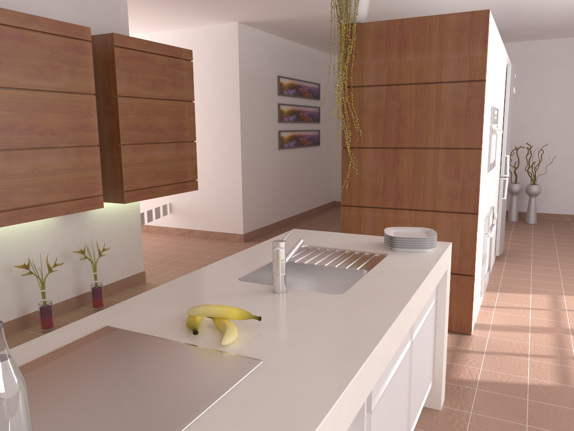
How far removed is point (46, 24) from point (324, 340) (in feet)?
8.95

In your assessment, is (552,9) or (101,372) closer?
(101,372)

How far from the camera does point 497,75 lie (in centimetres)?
374

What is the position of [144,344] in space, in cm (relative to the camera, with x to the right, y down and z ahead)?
(-36, 32, 124)

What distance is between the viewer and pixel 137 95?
3.69 meters

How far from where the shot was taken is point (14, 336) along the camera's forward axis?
327 centimetres

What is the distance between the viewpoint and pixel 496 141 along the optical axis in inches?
155

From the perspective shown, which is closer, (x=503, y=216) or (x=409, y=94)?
(x=409, y=94)

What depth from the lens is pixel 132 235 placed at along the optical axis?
4.26m

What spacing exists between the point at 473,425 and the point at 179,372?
169 cm

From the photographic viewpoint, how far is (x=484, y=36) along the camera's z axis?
291cm

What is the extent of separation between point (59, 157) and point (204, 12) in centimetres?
262

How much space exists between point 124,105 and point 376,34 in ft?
6.01

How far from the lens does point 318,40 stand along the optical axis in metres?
6.71

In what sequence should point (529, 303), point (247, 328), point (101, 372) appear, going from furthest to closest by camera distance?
point (529, 303), point (247, 328), point (101, 372)

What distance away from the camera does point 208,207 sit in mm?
6080

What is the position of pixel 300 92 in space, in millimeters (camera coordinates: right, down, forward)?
(187, -1739, 7059)

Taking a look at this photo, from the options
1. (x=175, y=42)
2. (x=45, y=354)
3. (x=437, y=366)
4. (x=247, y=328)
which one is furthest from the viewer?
(x=175, y=42)

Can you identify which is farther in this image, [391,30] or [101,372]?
[391,30]

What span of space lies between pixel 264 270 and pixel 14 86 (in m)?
1.94

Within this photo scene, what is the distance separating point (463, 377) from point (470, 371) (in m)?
0.08

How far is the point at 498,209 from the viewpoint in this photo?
4.89 m

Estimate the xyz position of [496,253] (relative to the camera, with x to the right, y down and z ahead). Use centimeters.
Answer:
(209, 38, 496)
